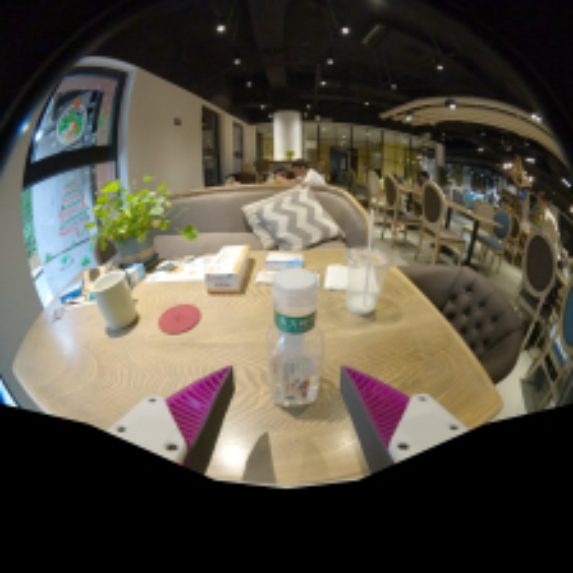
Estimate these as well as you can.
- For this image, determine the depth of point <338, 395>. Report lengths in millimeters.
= 258
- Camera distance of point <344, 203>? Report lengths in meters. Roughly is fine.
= 1.32
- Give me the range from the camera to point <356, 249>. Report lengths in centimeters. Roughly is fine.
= 40
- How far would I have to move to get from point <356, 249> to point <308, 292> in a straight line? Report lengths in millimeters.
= 253
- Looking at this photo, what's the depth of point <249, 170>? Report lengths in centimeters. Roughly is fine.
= 513
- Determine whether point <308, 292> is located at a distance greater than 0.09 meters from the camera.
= Yes
